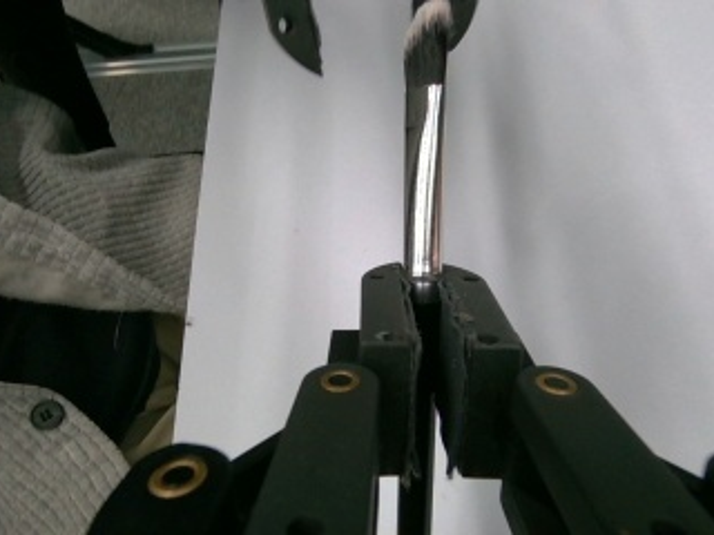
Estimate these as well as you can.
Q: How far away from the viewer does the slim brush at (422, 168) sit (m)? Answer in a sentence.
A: The estimated depth of the slim brush at (422, 168) from the camera is 0.100 meters.
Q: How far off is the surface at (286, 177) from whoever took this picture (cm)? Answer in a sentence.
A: The estimated depth of the surface at (286, 177) from the camera is 22.1 centimeters.
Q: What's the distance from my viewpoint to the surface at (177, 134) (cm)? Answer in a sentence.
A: Seen from the camera, the surface at (177, 134) lies at a depth of 109.9 centimeters.
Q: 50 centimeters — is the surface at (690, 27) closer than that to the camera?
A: Yep
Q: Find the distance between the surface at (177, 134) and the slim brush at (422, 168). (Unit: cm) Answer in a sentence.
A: The real-world distance between the surface at (177, 134) and the slim brush at (422, 168) is approximately 111.8 centimeters.
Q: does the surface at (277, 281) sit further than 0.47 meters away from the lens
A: Nope
